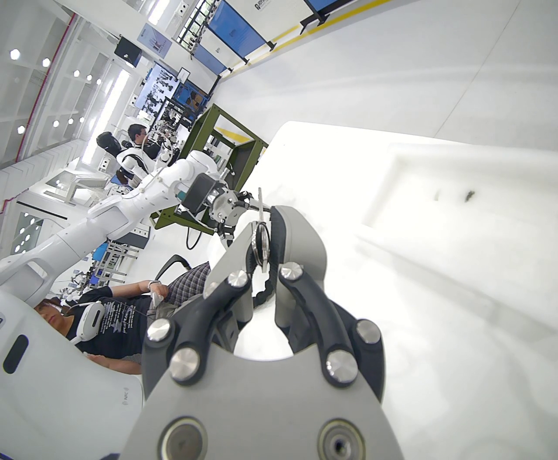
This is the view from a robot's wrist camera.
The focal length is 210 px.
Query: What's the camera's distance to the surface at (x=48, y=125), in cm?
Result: 415.8 centimeters
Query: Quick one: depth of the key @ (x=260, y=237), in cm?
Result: 11.4 centimeters
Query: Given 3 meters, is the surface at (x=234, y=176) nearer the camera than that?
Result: yes
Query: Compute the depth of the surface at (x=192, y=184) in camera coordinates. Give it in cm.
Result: 36.9 centimeters
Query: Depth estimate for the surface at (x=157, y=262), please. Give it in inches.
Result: 136.7 inches
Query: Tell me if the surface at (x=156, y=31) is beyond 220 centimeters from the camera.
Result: yes
